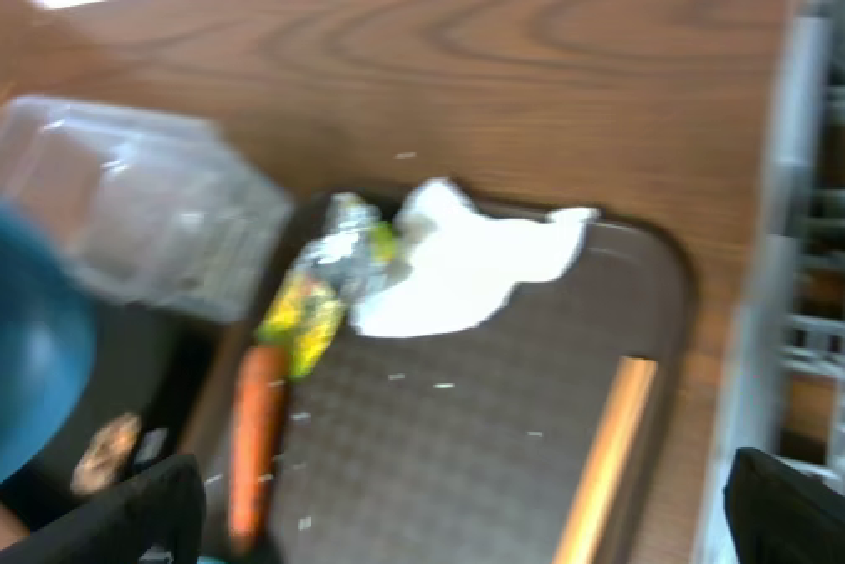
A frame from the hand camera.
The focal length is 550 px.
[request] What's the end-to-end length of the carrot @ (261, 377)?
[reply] 0.134 m
